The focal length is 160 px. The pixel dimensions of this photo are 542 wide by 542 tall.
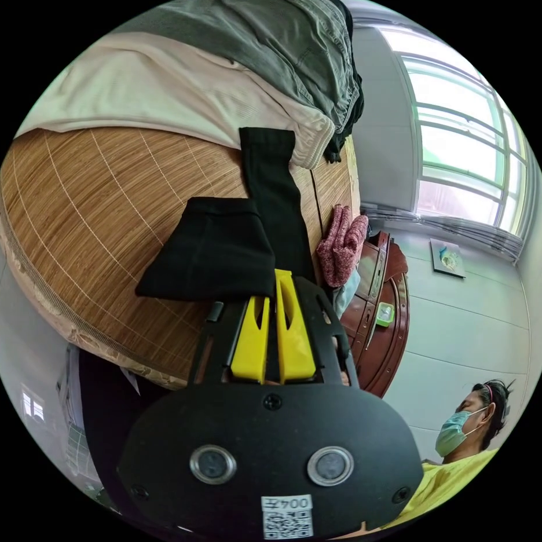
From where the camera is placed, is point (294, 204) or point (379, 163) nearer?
point (294, 204)

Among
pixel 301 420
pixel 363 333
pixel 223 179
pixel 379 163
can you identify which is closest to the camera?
pixel 301 420

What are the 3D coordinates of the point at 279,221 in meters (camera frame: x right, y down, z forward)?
(0.027, -0.148, 0.473)

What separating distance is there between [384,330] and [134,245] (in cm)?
171.8

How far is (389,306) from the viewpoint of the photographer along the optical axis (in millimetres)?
1300

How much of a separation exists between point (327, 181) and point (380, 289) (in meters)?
1.225

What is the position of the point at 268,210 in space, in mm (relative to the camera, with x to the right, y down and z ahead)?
(-6, -165, 428)

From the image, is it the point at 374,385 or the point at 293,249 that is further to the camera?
the point at 374,385

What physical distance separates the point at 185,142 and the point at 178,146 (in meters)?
0.017

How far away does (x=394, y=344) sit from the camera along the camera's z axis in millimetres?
1103

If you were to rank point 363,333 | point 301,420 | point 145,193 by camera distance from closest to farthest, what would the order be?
1. point 301,420
2. point 145,193
3. point 363,333

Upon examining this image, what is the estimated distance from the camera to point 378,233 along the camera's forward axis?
204.5cm

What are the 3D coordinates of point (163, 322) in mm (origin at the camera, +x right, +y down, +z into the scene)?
(-198, 93, 253)

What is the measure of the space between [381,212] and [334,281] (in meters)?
2.218

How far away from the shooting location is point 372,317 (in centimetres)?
122.5

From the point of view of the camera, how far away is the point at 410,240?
2064mm

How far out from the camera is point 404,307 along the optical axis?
1307 mm

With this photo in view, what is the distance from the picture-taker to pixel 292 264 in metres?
0.575

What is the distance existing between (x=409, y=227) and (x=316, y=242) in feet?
8.488

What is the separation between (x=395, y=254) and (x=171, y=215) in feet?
8.058

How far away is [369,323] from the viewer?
1190 millimetres

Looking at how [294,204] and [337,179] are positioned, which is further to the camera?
[337,179]

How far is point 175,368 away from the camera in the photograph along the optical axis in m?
0.278
